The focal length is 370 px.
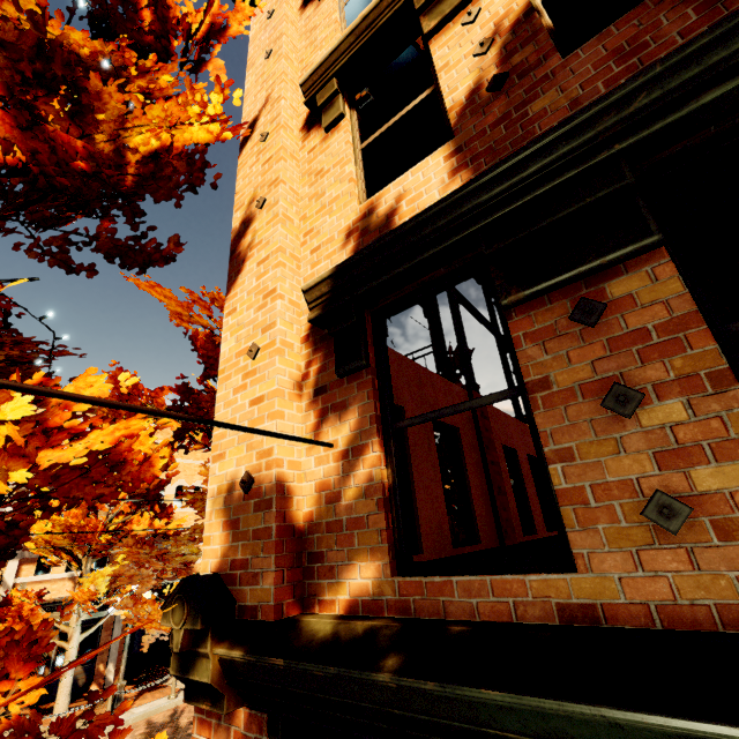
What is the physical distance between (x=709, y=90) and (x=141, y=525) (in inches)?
674

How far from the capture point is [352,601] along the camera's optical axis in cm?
229

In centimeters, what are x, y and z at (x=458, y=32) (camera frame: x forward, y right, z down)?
(322, 78, -293)

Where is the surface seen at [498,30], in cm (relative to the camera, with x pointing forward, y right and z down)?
(292, 102, -268)

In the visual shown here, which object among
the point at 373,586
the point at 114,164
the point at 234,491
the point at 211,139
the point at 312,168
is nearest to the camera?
the point at 373,586

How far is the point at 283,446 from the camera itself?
9.27 ft

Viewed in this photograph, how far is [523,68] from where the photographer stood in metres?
2.65

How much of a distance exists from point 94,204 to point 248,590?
10.8ft

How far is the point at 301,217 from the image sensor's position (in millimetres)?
3980

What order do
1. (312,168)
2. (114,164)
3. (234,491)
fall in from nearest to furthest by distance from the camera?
(234,491)
(114,164)
(312,168)

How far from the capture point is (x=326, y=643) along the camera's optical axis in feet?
6.54

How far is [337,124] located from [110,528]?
16347 millimetres

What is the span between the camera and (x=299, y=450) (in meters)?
2.94

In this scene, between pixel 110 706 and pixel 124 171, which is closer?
pixel 124 171

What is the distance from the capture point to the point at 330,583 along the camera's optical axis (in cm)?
243

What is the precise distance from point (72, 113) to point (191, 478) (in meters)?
20.5

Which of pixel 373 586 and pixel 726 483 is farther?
pixel 373 586

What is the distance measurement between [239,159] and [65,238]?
2.42m

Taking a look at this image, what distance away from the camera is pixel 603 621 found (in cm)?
154

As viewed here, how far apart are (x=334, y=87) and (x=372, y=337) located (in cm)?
311

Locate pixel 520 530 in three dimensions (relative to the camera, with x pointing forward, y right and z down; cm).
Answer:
(742, 303, 324)

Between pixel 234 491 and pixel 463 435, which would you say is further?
pixel 463 435

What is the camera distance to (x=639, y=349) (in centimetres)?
174
